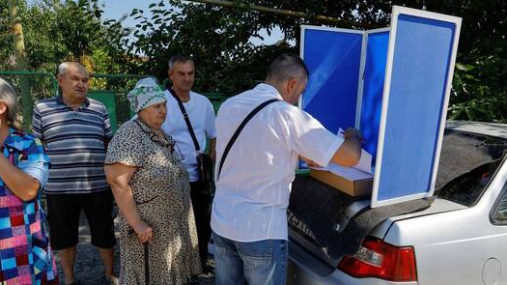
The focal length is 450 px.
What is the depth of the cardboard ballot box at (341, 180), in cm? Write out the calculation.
Edge pixels: (309, 168), (372, 189)
Actual size ≈ 36.7 cm
Size in the image = sqrt((372 - 309)^2 + (189 - 168)^2) = 66 px
Distance from the camera = focal length * actual size / size in the image = 450 * 36.7 / 66 = 250.2 cm
